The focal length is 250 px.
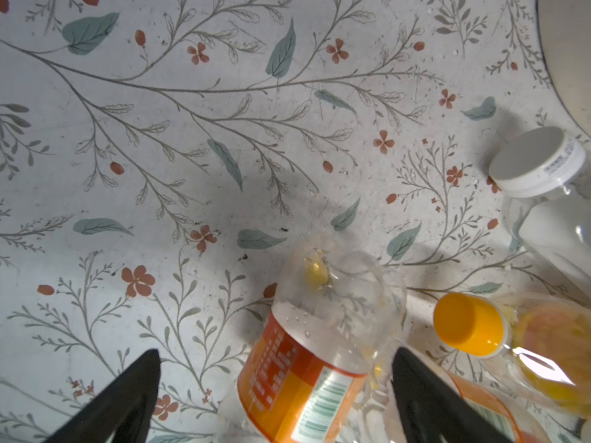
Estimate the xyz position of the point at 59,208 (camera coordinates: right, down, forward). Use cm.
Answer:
(-13.7, -0.7, 13.2)

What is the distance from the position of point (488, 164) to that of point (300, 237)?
0.147m

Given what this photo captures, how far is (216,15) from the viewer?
0.478 feet

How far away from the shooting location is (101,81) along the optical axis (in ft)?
0.439

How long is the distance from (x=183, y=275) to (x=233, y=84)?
0.377 feet

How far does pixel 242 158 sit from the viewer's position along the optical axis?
0.154 meters

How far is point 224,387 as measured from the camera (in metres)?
0.160

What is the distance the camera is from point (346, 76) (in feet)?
0.544

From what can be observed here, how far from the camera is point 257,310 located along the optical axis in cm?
16.2

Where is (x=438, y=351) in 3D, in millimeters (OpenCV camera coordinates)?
(104, 90, 194)

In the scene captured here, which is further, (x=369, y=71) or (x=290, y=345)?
(x=369, y=71)

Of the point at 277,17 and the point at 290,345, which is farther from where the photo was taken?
the point at 277,17

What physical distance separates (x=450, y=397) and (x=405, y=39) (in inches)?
7.50

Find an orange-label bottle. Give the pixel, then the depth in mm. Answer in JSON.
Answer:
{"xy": [300, 368], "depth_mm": 111}

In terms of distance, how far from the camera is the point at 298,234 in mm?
165

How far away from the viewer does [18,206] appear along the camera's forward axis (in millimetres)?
128

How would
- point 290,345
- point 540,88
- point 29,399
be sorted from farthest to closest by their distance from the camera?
point 540,88 > point 29,399 > point 290,345

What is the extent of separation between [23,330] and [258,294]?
138mm
